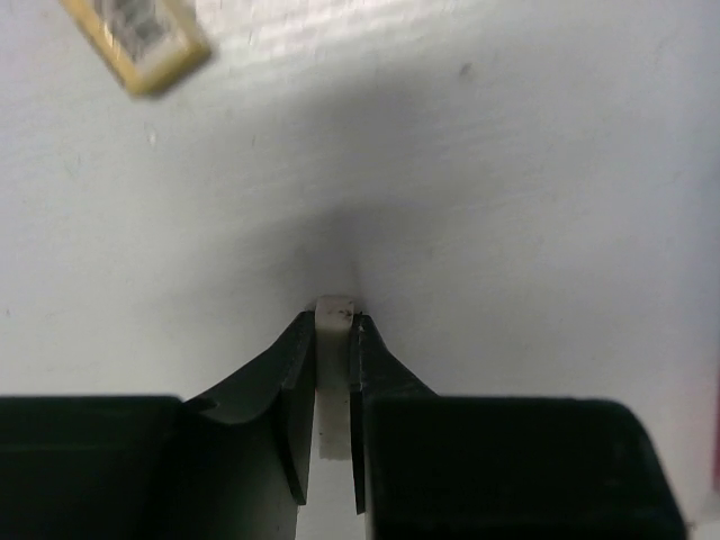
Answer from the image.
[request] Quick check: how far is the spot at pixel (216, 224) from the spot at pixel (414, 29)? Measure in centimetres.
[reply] 7.9 centimetres.
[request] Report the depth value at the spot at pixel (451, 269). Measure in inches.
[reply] 5.6 inches.
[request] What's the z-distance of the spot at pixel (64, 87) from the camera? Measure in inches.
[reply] 4.7 inches.
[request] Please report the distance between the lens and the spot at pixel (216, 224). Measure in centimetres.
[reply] 13.6 centimetres.
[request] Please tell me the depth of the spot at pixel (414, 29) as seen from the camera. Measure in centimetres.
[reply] 11.5 centimetres.
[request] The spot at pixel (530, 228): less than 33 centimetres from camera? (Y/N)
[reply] Y.
